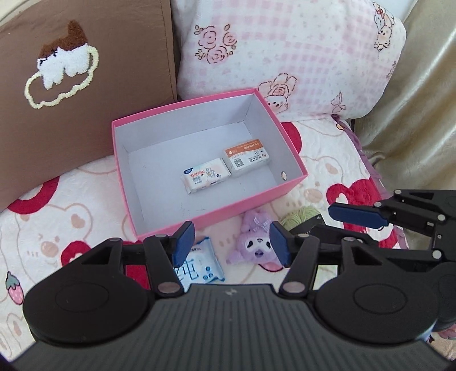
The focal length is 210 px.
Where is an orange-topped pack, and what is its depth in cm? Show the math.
Pixel: (246, 157)
Edges: (240, 144), (251, 169)
Size in the image = √((251 - 240)² + (169 - 144)²) = 27 px
True size ≈ 5.6 cm
Distance from the camera = focal length × true size / size in the image = 210 × 5.6 / 27 = 43.6 cm
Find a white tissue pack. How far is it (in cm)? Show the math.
Pixel: (205, 175)
Edges: (184, 183), (226, 166)
Size in the image = √((226 - 184)² + (183 - 166)²) = 45 px
True size ≈ 8.9 cm
Distance from the camera = focal length × true size / size in the image = 210 × 8.9 / 45 = 41.5 cm
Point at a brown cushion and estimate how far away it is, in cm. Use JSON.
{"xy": [71, 85], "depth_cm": 24.1}
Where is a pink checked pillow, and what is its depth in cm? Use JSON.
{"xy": [285, 51], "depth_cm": 35.3}
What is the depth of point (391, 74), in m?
0.467
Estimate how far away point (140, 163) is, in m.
0.412
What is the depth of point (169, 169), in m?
0.418
